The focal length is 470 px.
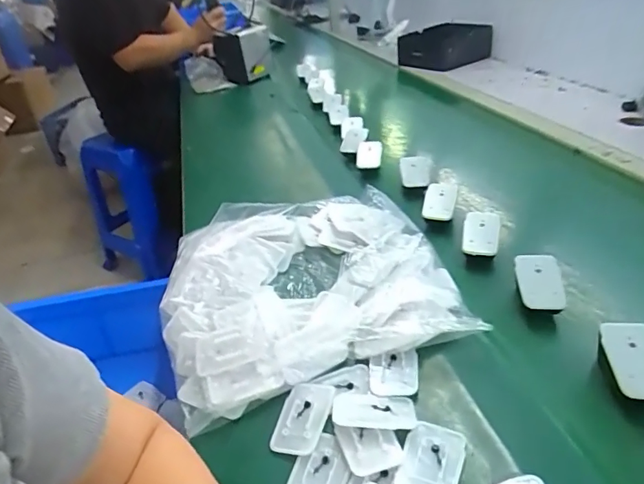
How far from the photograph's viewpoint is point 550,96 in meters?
0.971

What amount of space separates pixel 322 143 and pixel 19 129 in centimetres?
214.2

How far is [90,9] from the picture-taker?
1.348 meters

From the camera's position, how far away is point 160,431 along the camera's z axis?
330mm

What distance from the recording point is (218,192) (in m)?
1.148

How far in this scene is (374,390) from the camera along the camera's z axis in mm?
430

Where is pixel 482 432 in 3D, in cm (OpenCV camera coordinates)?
(13.1, 15.6, 38.7)

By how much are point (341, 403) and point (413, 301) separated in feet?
0.432

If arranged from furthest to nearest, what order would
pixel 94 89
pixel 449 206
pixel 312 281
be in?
pixel 94 89 → pixel 449 206 → pixel 312 281

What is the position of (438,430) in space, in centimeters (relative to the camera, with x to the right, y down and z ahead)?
(9.5, 15.5, 38.9)

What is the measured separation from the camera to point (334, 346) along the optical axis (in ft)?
1.479

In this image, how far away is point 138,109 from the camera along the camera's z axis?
139.8cm

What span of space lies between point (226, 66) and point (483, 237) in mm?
1028

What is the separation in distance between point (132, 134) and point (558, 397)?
1328 mm

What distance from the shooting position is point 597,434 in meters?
0.387

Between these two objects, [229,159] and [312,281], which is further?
[229,159]

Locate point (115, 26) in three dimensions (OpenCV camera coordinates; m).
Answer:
(-0.578, -0.603, 1.323)

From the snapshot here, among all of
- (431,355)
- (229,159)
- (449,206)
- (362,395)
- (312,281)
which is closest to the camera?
(362,395)

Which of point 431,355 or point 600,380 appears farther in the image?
point 431,355

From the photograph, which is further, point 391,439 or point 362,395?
point 362,395

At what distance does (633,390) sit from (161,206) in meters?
1.303

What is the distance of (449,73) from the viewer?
45.39 inches

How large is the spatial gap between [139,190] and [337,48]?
0.751 m
